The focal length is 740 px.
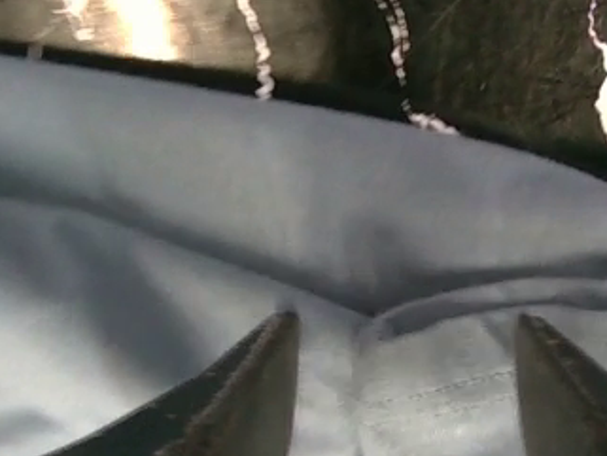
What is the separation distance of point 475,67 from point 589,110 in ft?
0.08

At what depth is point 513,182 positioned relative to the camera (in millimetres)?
134

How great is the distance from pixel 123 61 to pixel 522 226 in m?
0.08

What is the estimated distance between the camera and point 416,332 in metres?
0.14

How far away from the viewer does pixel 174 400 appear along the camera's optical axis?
0.338 ft

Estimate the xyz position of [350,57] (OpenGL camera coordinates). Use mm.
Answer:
(9, 31, -134)

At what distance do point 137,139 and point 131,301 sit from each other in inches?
1.23

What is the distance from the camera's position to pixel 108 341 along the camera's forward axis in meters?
0.15

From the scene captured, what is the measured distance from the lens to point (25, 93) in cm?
13.9

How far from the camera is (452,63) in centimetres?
13.2

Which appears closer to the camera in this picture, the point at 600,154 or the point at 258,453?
the point at 258,453

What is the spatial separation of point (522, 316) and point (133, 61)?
8.7 centimetres

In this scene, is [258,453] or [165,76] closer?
[258,453]

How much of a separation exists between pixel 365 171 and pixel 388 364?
3.8cm

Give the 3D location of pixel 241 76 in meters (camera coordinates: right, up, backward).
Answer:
(-0.011, 0.028, -0.139)

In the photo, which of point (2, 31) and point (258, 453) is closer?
point (258, 453)

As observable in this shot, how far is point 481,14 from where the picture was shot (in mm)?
127

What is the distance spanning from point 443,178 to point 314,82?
29mm

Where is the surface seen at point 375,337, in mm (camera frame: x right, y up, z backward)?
(14, -21, -144)

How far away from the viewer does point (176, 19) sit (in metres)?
0.14

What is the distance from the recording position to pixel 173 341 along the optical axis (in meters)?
0.15
